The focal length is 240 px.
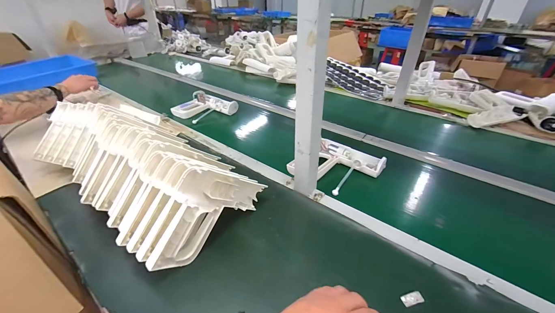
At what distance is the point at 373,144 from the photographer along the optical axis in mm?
797

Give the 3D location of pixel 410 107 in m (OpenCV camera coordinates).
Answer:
(0.555, -0.205, 1.013)

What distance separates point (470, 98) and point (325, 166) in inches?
31.09

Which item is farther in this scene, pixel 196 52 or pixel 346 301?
pixel 196 52

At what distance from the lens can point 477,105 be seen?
3.053ft

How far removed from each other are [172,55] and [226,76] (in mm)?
713

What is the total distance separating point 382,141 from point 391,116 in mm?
355

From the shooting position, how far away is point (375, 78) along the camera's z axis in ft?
4.168

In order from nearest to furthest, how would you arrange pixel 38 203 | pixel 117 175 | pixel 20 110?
1. pixel 117 175
2. pixel 38 203
3. pixel 20 110

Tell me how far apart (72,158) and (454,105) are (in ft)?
4.123

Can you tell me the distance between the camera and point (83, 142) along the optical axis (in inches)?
25.03

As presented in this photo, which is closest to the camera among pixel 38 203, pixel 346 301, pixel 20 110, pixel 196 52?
pixel 346 301

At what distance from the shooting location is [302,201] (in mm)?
565

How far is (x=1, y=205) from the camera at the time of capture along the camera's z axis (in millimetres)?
388

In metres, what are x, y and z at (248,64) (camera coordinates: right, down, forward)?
(-0.174, -0.552, 1.460)

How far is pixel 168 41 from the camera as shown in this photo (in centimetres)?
204.6

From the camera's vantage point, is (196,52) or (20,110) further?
(196,52)

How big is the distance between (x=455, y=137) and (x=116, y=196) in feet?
3.703

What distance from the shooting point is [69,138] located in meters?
0.662

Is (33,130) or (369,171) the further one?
(33,130)

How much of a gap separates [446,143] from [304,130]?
0.799 meters

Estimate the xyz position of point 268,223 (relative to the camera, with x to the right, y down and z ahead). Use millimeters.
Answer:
(-20, 144, 520)

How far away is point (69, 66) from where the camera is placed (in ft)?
4.497
